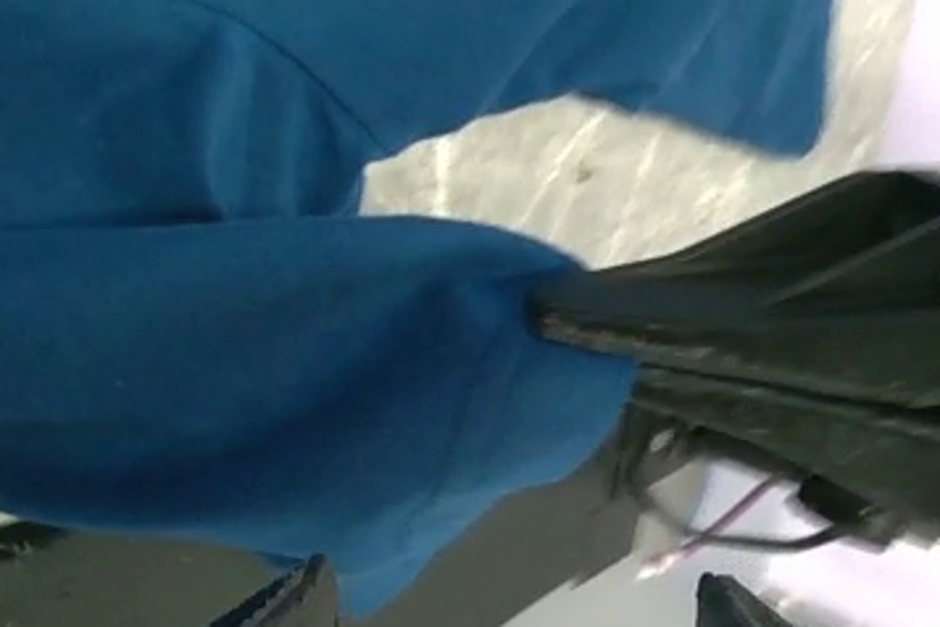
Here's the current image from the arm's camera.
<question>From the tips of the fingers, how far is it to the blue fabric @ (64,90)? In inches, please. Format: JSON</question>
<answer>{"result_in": 5.3}</answer>
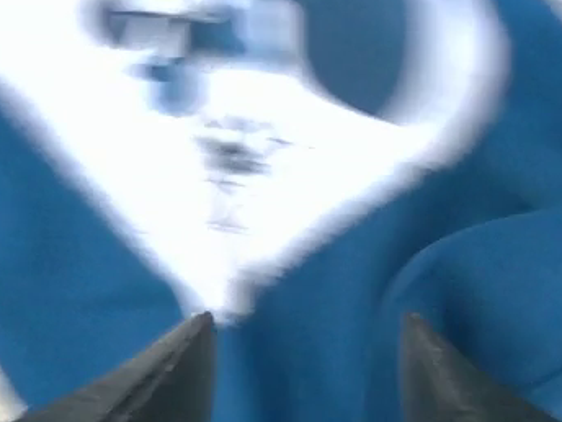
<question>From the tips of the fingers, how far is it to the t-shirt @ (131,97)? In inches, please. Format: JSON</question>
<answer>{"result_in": 5.6}</answer>
